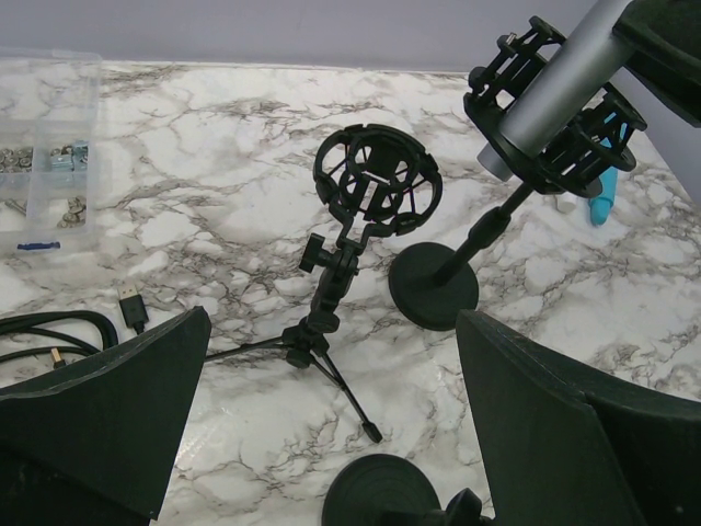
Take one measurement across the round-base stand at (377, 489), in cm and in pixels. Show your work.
Physical size ≈ 9.6 cm
Opposite edges: (326, 501), (426, 478)
Apparent size = √((426 − 326)² + (501 − 478)²) = 103 px
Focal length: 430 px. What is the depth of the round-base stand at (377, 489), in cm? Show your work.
Distance = focal length × physical size / apparent size = 430 × 9.6 / 103 = 40.1 cm
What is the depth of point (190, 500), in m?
0.348
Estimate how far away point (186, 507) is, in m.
0.345
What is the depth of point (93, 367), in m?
0.093
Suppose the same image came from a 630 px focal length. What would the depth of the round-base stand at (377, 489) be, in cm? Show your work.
Distance = focal length × physical size / apparent size = 630 × 9.6 / 103 = 58.7 cm
